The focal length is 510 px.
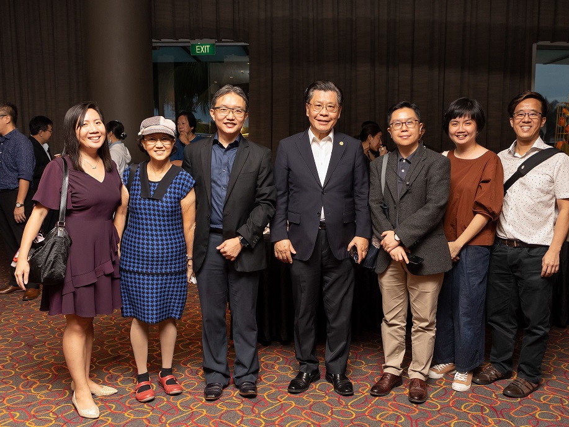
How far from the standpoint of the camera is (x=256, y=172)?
2.72 m

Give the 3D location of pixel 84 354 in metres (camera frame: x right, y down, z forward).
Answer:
(-1.04, 0.74, 2.68)

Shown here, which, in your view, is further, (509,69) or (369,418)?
(509,69)

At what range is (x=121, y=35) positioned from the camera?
6.49m

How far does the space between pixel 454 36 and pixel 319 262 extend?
21.1ft

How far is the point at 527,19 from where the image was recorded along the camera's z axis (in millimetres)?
7916

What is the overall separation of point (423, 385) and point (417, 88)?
6.09 m

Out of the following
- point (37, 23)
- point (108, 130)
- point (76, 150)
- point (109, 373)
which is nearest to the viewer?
point (76, 150)

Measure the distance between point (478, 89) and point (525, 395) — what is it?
628 cm

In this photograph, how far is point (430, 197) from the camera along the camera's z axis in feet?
8.71

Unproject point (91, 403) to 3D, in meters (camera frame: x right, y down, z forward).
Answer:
(-0.99, 0.98, 2.64)

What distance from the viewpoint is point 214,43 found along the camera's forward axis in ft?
26.7

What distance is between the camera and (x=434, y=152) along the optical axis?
276 centimetres

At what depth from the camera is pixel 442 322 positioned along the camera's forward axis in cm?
301

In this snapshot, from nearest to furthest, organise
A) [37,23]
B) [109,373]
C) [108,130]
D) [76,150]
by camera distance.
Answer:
[76,150], [109,373], [108,130], [37,23]

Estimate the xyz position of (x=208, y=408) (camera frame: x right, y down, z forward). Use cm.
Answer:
(-40, 103, 269)

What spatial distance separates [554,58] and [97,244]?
829cm

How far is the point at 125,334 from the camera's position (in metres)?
3.83

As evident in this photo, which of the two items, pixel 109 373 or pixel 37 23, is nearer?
pixel 109 373

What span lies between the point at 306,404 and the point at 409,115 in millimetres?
1622

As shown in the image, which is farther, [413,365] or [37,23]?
[37,23]

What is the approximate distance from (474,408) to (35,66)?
8026mm

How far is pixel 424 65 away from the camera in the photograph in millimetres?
7943
